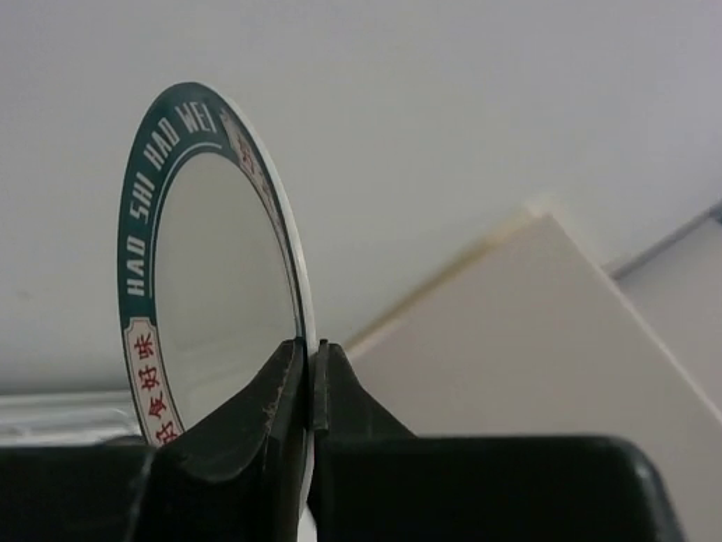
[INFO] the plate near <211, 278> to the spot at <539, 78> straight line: 58.4cm
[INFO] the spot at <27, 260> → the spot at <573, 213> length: 101.1cm
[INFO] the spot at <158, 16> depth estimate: 34.4cm
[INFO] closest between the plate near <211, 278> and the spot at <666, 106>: the plate near <211, 278>
